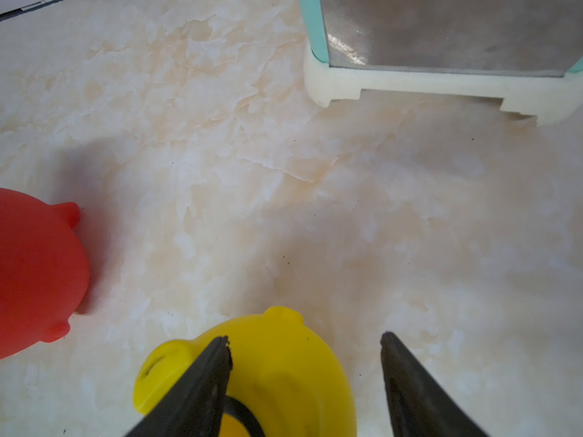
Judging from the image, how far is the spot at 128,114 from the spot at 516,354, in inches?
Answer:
Approximately 14.7 in.
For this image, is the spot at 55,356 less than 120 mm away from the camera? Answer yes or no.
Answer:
No.
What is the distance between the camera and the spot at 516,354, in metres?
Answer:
Approximately 0.143 m.
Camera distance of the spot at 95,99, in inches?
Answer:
Approximately 10.9 in.
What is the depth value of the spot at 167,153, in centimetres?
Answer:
Approximately 23.9 cm.
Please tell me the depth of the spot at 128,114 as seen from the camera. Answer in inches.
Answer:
Approximately 10.3 in.
